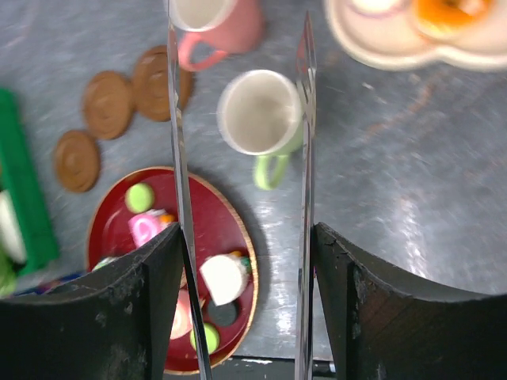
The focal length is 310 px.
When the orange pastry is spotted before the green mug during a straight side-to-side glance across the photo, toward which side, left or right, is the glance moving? Left.
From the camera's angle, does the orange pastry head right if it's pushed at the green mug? No.
